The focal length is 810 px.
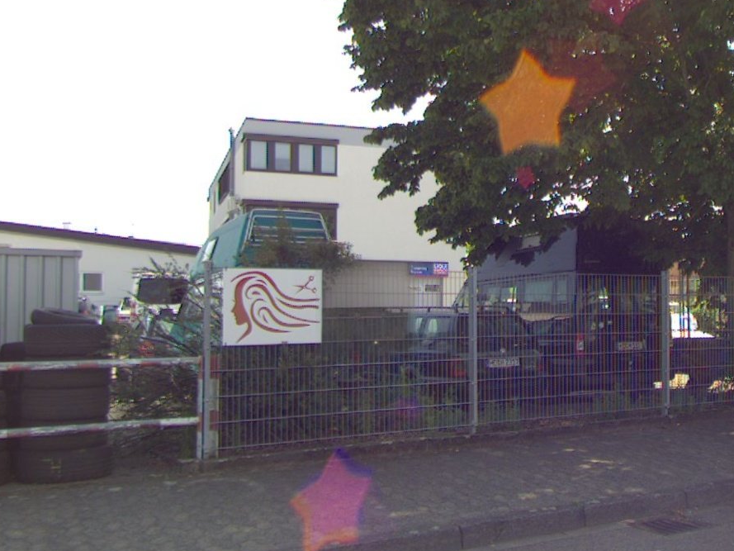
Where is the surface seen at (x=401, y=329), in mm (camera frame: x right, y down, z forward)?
(333, 479, 7544)

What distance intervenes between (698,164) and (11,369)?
23.9ft

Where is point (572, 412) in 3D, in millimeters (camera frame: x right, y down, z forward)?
(2319, 1481, 8932)

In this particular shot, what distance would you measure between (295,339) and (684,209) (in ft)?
25.2

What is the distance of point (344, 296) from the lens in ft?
23.4

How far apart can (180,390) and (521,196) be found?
527cm

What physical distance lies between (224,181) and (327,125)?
1233 cm

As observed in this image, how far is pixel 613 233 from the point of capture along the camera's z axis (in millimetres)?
11790

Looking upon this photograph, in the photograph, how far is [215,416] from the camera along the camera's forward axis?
25.0 ft

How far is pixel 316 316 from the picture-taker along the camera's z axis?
7080 millimetres

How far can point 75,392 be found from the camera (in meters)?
6.49

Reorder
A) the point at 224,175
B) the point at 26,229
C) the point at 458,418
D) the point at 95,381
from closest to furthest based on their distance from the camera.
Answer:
the point at 95,381, the point at 458,418, the point at 26,229, the point at 224,175

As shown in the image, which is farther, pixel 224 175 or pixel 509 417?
pixel 224 175

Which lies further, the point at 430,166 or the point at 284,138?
the point at 284,138

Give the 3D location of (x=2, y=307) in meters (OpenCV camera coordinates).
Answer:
(-4.32, 0.37, 10.38)

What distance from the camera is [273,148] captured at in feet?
150

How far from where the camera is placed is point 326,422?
8050 millimetres

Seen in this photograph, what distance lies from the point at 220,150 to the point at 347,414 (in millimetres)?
50631

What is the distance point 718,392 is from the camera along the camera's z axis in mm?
10291

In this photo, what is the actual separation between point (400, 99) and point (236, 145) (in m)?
37.9

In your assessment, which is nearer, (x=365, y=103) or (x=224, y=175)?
(x=365, y=103)

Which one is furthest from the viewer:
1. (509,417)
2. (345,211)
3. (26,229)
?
(345,211)

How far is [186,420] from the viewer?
22.8 ft
